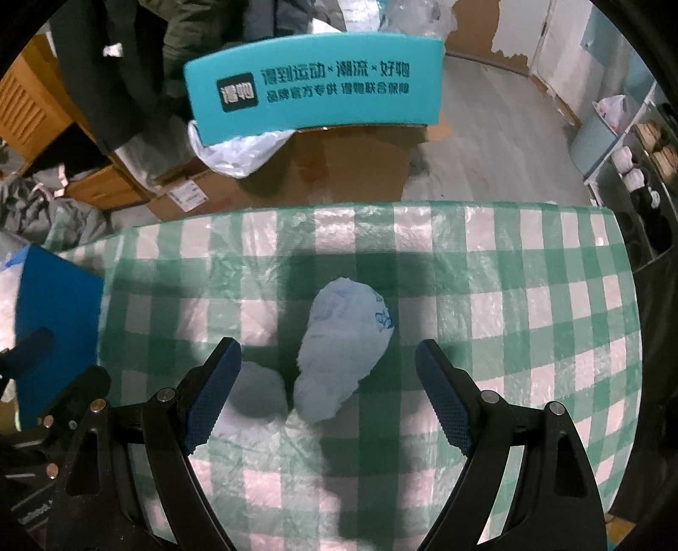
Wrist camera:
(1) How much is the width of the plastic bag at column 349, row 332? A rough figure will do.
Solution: 2 in.
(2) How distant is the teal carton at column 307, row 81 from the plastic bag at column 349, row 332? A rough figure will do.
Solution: 12 in.
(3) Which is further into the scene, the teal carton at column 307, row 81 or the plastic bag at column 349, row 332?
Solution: The teal carton.
